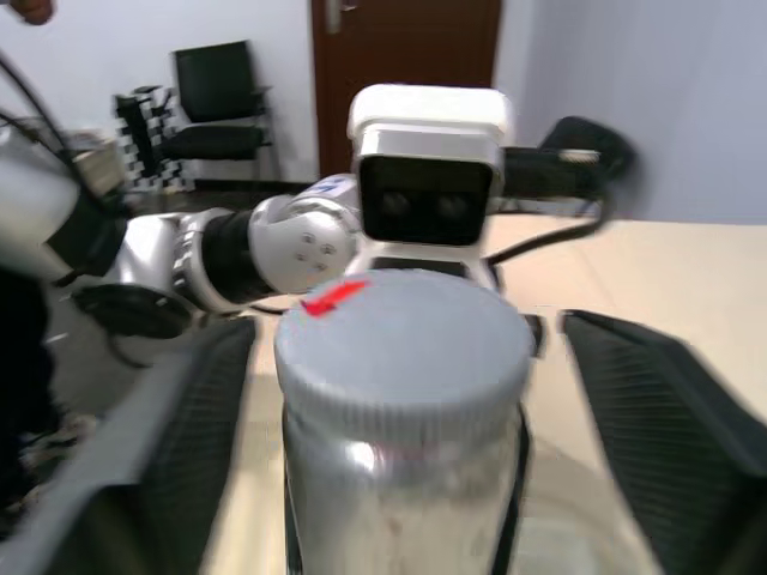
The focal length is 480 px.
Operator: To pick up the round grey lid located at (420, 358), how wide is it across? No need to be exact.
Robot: 4 cm.
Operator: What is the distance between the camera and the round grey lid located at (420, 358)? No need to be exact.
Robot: 7 cm.
